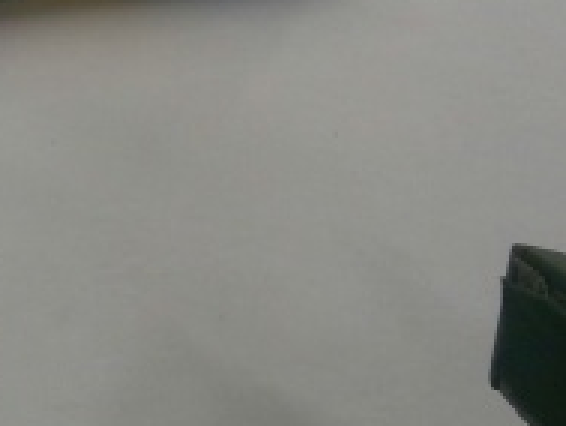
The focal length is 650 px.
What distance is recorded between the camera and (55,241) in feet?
0.47

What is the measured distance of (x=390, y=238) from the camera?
6.45 inches

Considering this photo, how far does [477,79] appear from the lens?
0.670 ft

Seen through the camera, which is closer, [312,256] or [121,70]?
[312,256]

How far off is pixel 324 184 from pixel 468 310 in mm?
45

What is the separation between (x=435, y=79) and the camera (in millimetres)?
200

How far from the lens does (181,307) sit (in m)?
0.14

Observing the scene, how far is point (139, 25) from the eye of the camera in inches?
7.40

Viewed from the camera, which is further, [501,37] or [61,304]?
[501,37]

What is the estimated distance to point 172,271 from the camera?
0.14 m

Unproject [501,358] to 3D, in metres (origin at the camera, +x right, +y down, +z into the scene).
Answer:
(0.031, 0.021, 0.099)

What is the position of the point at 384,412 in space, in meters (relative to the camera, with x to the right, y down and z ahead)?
(0.021, 0.041, 0.138)

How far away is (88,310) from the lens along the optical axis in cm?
13.5

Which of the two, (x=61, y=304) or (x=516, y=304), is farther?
(x=61, y=304)

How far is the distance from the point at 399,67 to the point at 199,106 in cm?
6.3

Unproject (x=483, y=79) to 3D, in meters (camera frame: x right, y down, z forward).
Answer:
(0.058, -0.039, 0.205)

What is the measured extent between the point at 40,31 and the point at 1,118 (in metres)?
0.03

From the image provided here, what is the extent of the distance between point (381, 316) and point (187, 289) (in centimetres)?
4.4

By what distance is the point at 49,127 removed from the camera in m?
0.16

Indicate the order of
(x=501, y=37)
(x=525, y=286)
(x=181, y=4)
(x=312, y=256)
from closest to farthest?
(x=525, y=286) < (x=312, y=256) < (x=181, y=4) < (x=501, y=37)

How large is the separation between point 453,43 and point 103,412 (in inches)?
6.03

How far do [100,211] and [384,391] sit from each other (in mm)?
75

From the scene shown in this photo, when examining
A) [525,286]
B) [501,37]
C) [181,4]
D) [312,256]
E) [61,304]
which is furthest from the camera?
[501,37]
